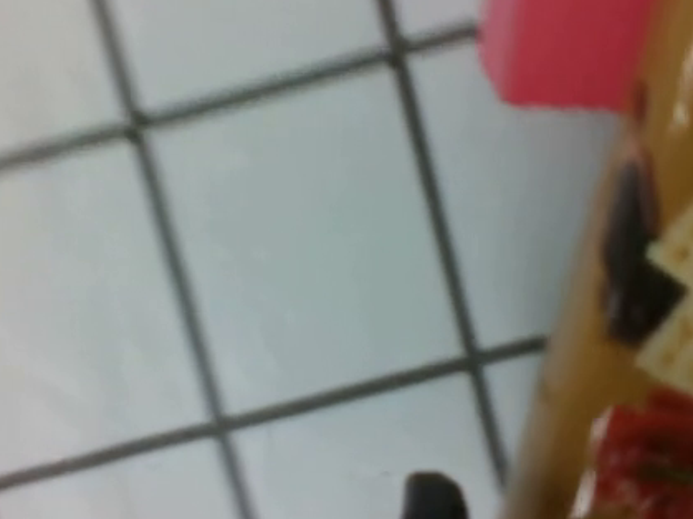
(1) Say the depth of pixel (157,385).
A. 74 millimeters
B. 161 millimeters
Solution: B. 161 millimeters
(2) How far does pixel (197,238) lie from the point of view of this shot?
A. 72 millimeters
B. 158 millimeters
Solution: B. 158 millimeters
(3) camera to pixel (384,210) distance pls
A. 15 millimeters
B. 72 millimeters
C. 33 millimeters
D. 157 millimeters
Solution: D. 157 millimeters
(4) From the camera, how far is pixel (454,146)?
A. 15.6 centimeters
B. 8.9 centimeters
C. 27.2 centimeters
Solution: A. 15.6 centimeters
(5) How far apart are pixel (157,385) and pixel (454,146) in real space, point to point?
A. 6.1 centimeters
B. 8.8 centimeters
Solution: A. 6.1 centimeters
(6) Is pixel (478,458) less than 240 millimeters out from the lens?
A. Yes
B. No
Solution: A. Yes
